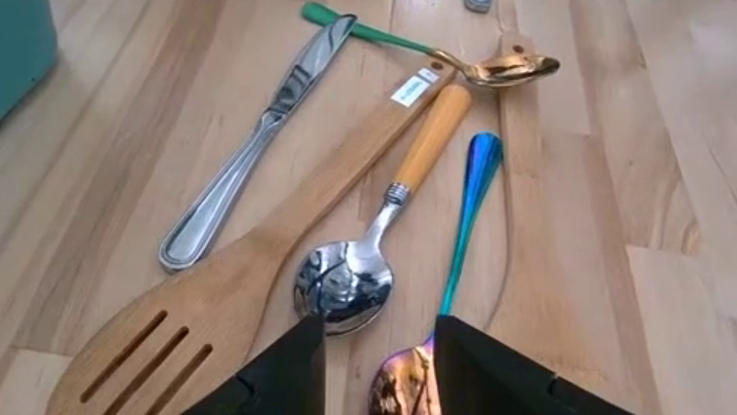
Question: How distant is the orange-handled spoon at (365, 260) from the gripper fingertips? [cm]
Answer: 11.1 centimetres

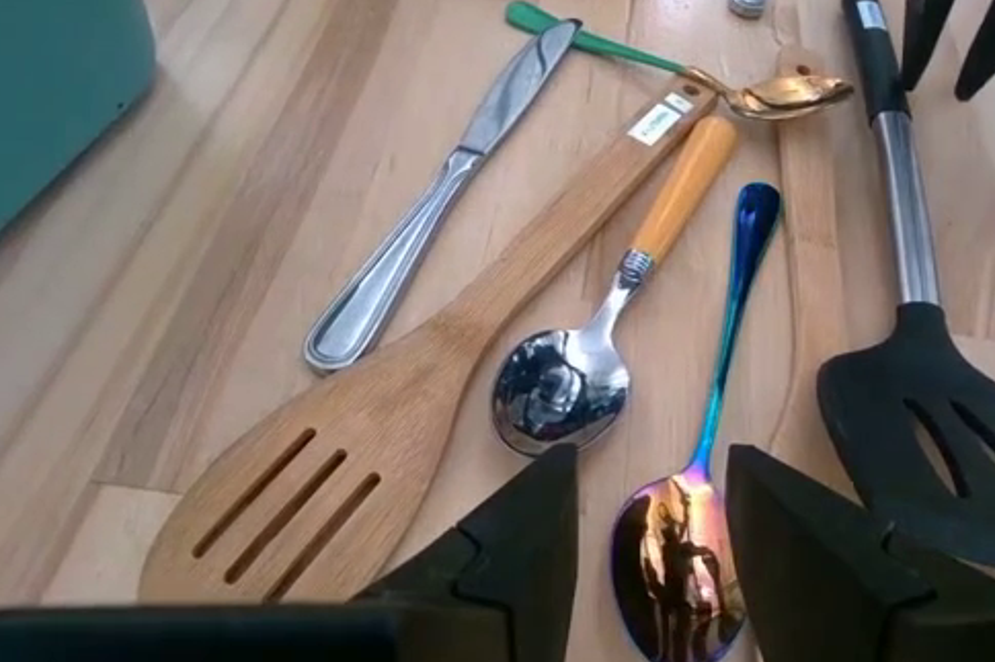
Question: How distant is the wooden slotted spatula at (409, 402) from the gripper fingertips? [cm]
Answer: 11.5 centimetres

